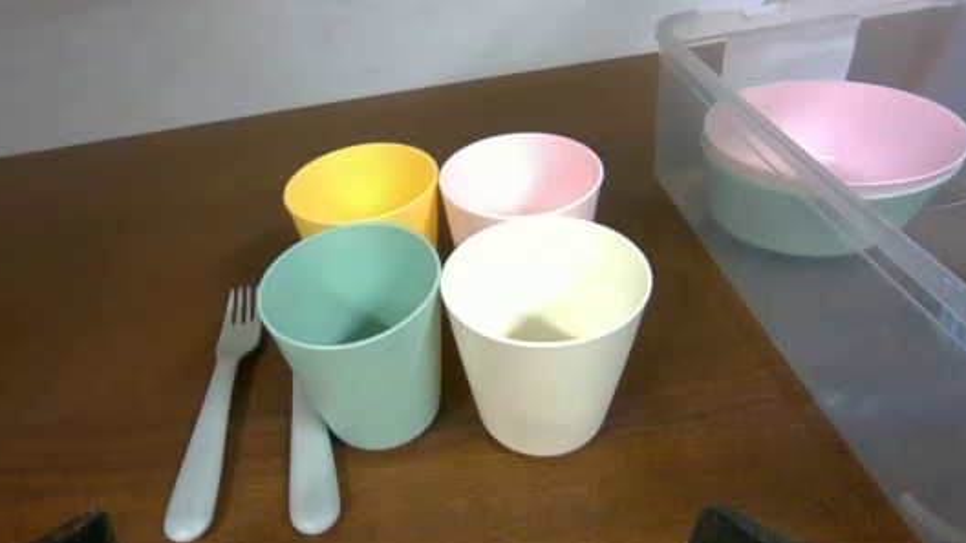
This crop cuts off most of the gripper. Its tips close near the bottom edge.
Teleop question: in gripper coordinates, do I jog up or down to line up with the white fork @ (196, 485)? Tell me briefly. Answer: Move the gripper down.
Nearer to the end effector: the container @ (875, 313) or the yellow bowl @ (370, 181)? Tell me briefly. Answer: Should be the container.
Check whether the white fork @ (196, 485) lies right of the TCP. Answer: No.
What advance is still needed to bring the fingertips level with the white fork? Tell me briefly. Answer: About 0.142 m, forward only.
